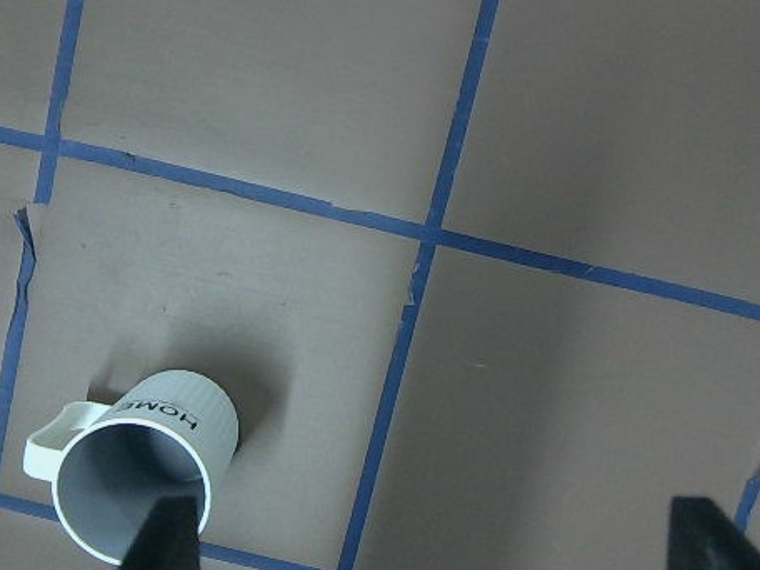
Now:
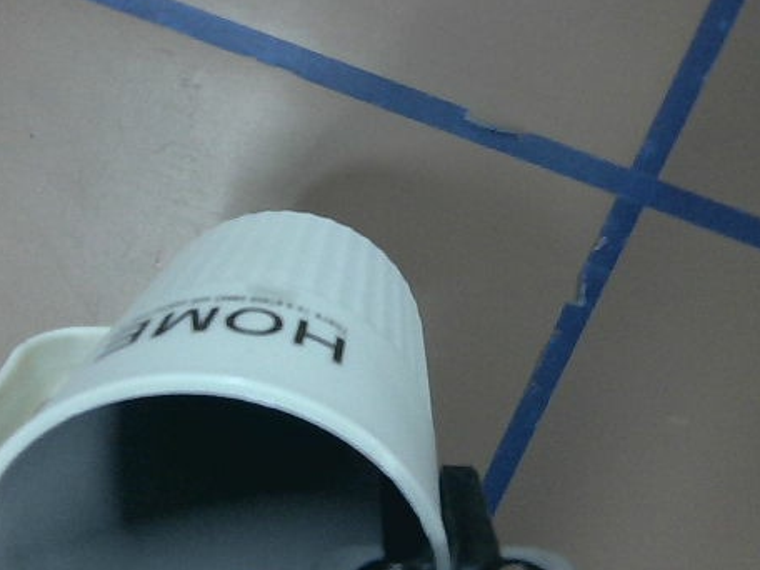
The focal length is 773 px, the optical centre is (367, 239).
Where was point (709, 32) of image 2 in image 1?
[452, 148]
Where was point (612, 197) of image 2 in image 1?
[418, 242]
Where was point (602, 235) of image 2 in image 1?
[416, 263]
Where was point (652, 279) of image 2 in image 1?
[448, 285]
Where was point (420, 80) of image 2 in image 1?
[303, 190]
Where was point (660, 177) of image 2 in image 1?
[442, 228]
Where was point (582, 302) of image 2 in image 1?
[412, 303]
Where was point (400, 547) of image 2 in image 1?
on the gripper
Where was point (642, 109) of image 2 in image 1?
[425, 191]
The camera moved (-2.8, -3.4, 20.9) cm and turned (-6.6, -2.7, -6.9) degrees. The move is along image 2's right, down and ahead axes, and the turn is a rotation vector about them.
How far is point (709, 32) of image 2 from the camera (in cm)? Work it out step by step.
Match in image 1: (452, 148)
Lens distortion: small
Without the rotation = (452, 148) rotated by (6.6, 2.7, 6.9) degrees = (507, 69)
Disparity in x = 507 − 709 = -202 px
Pixels from centre = 507 − 367 = 140 px
Depth = (focal length × move right − pixels from centre × move ahead) ÷ disparity = (773 × (-2.8) − 140 × 20.9) ÷ (-202) = (-2164.4 − 2926) ÷ (-202) = -5090.4 ÷ (-202) = 25.2 cm
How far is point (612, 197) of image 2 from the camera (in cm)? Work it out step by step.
Match in image 1: (418, 242)
Lens distortion: small
Without the rotation = (418, 242) rotated by (6.6, 2.7, 6.9) degrees = (460, 161)
Disparity in x = 460 − 612 = -152 px
Pixels from centre = 460 − 367 = 93 px
Depth = (focal length × move right − pixels from centre × move ahead) ÷ disparity = (773 × (-2.8) − 93 × 20.9) ÷ (-152) = (-2164.4 − 1943.7) ÷ (-152) = -4108.1 ÷ (-152) = 27.0 cm
